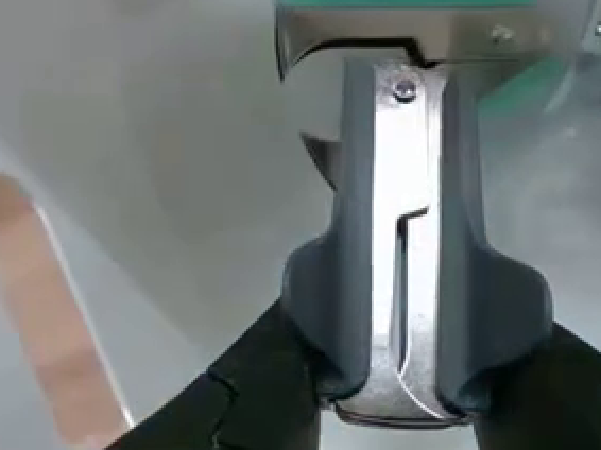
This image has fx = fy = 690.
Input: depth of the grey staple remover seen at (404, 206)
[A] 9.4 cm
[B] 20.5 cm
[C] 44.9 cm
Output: A
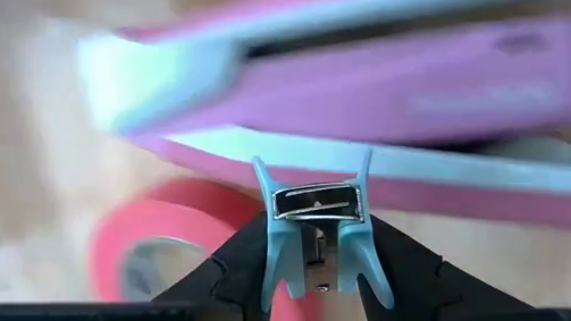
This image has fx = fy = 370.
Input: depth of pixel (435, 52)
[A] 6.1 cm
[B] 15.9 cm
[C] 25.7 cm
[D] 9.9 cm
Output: D
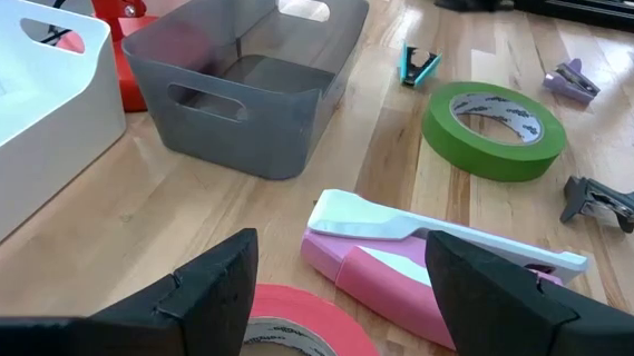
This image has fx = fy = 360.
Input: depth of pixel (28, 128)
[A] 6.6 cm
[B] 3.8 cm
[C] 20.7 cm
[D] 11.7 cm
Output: C
